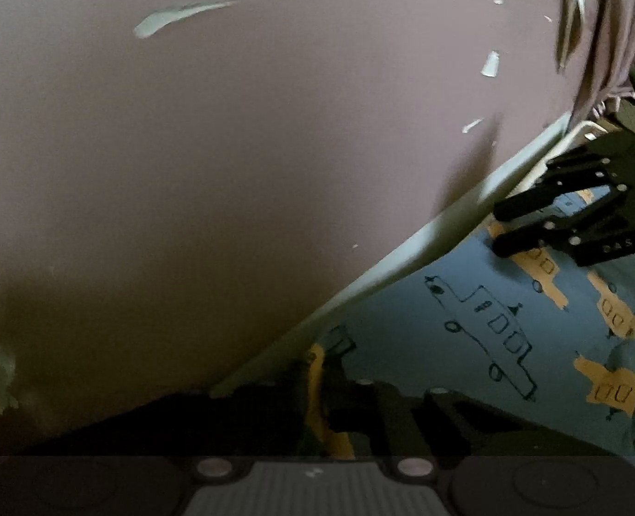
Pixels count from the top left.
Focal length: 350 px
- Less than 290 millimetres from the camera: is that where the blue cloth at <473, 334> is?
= yes
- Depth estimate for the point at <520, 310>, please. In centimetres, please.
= 19.8
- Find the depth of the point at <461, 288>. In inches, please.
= 8.1
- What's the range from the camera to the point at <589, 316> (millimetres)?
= 198
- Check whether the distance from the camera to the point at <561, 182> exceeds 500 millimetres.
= no
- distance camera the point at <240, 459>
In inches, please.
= 2.3
